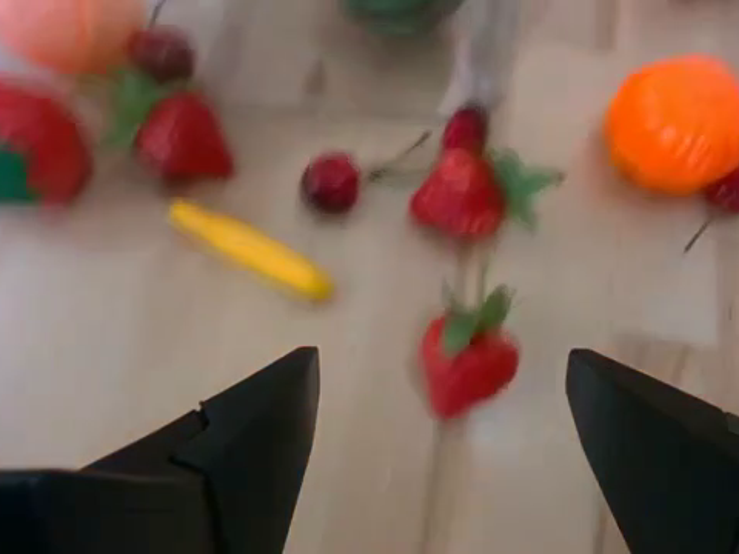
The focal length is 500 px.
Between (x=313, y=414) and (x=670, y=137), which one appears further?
(x=670, y=137)

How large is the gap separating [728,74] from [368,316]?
0.16 meters

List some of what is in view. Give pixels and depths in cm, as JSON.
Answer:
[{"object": "strawberry", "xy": [467, 357], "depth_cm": 15.6}]

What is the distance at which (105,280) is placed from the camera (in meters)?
0.18

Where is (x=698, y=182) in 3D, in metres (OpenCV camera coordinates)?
(0.121, -0.035, 0.176)

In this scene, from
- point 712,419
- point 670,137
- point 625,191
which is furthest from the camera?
point 625,191

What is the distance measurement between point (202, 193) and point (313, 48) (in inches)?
3.15

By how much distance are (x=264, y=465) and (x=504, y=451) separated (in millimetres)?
114

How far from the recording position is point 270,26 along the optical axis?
0.718 ft

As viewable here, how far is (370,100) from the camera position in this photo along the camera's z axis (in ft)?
0.68

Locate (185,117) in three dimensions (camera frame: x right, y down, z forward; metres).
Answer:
(-0.063, -0.055, 0.176)

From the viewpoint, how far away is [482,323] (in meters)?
0.16

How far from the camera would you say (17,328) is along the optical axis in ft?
0.58

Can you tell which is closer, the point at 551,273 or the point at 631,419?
the point at 631,419

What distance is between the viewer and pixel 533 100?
209 millimetres

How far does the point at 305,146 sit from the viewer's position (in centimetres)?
20.1

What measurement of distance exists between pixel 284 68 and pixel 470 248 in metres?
0.11

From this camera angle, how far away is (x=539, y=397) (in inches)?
6.73
